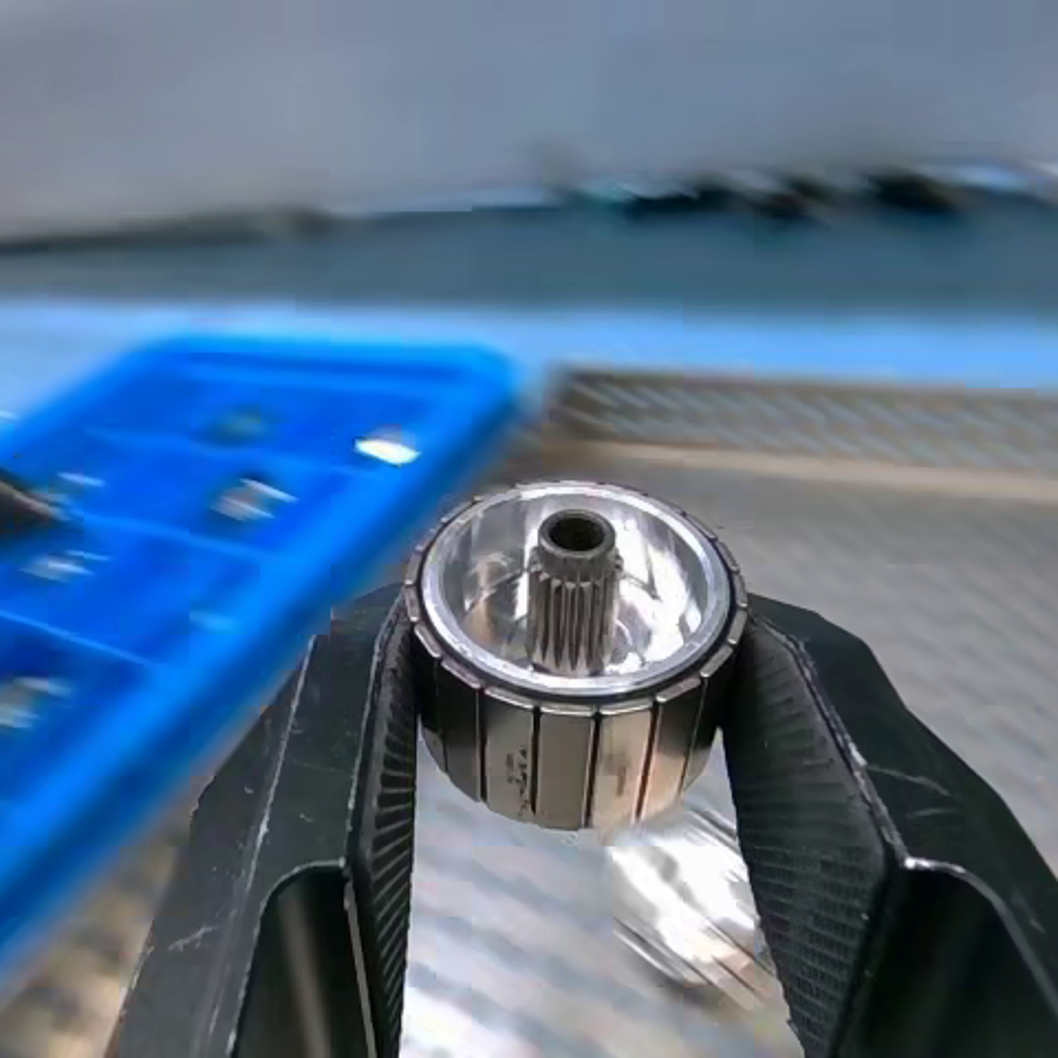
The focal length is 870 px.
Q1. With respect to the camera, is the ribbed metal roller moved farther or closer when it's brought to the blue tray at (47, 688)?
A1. farther

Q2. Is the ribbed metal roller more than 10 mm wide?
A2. yes

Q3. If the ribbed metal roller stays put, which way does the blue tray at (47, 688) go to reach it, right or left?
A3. right

